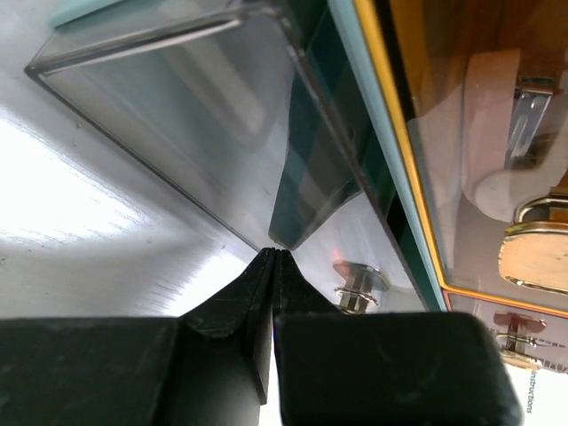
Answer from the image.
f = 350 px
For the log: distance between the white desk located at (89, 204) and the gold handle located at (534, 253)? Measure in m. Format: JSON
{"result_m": 0.122}
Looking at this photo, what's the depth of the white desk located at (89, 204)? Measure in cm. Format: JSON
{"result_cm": 10.5}
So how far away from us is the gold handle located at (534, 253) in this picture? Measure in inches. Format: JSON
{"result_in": 3.2}
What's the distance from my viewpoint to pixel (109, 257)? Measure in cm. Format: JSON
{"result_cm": 11.3}
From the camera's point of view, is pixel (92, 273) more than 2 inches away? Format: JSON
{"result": true}
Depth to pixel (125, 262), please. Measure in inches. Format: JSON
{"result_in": 4.6}
